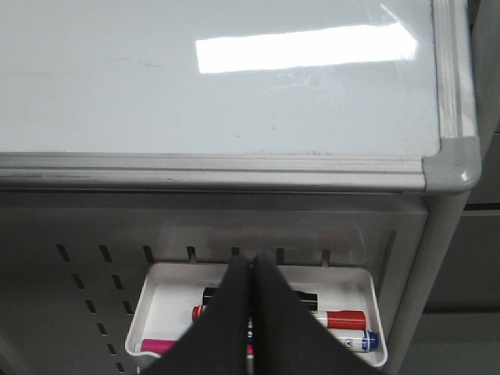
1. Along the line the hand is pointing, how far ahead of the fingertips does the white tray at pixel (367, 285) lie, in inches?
7 inches
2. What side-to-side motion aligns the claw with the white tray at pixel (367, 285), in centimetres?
right: 10 centimetres
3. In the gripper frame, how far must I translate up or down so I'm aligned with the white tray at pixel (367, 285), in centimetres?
down: 13 centimetres
